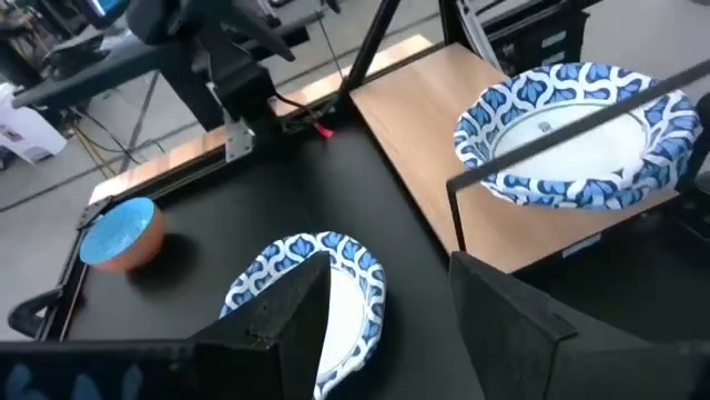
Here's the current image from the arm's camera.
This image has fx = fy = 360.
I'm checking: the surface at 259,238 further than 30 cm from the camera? Yes
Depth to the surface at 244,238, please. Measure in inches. 19.8 in
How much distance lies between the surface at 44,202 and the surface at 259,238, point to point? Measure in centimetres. 315.7 cm
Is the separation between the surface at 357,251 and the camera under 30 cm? No
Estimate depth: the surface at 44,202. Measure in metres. 2.708 m
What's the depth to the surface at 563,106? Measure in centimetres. 37.2 cm
